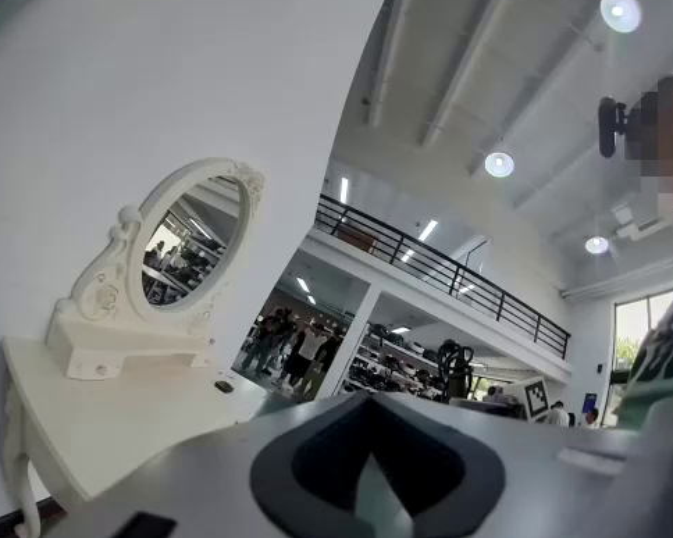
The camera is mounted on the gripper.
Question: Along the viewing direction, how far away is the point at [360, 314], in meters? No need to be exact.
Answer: The camera is 3.51 meters from the point at [360, 314].

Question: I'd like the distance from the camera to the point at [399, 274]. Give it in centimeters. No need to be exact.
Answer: About 367 centimeters.

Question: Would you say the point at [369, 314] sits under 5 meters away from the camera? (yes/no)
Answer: Yes

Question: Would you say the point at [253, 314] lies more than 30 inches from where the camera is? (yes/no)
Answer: Yes

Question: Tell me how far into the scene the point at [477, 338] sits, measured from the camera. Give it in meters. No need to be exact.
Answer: The depth is 3.36 meters.

